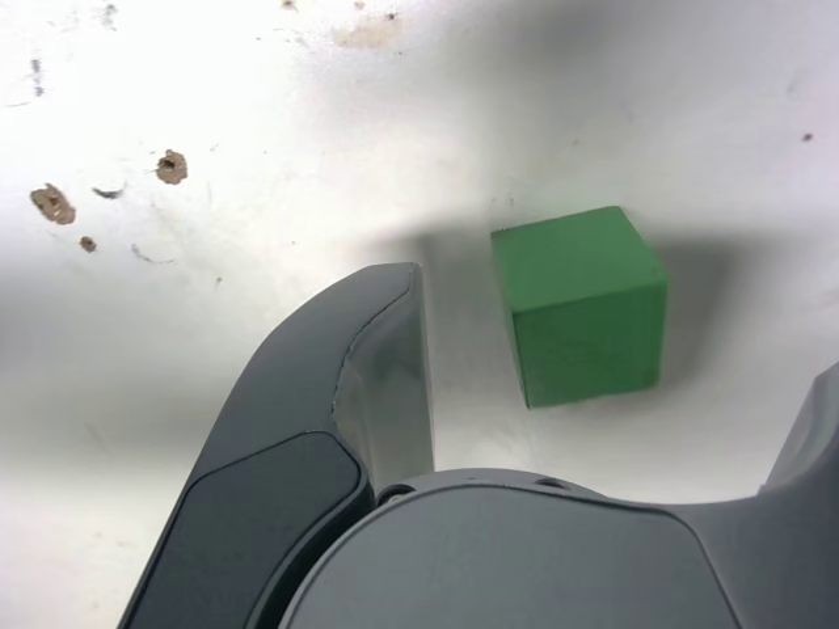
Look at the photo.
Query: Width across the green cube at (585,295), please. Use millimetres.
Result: It's about 40 millimeters across.
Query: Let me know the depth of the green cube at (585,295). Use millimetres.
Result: Depth: 127 millimeters.
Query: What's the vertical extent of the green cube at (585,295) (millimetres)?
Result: It's 39 millimeters tall.
